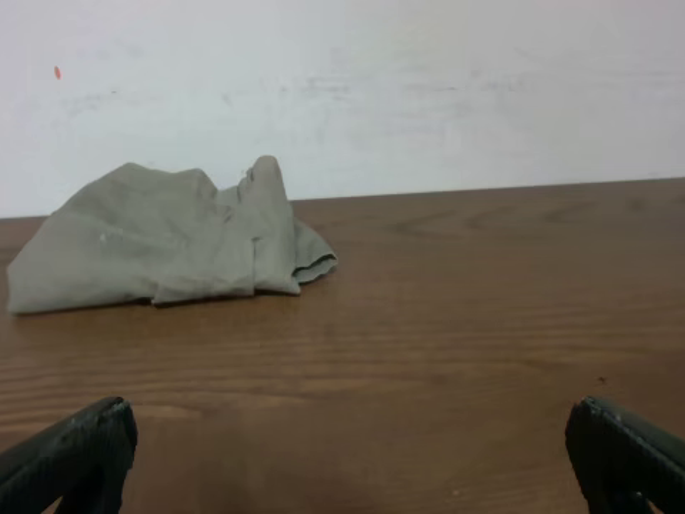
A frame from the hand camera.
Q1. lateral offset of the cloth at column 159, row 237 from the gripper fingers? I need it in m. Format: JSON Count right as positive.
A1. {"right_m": -0.185}

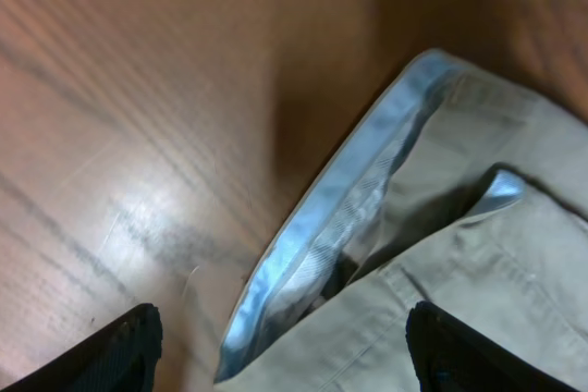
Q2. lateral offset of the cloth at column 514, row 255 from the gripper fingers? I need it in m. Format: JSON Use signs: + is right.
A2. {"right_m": 0.136}

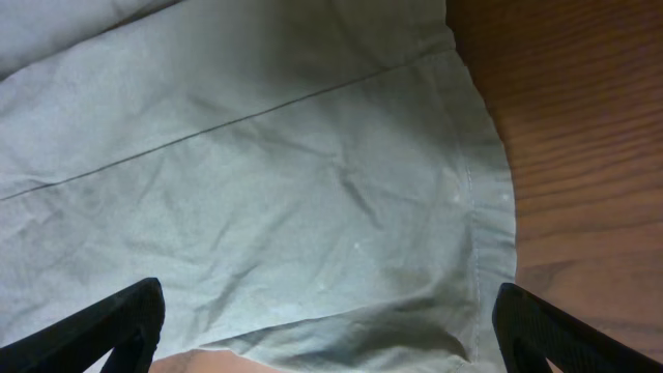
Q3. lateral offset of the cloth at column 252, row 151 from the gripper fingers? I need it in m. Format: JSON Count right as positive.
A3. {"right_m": -0.044}

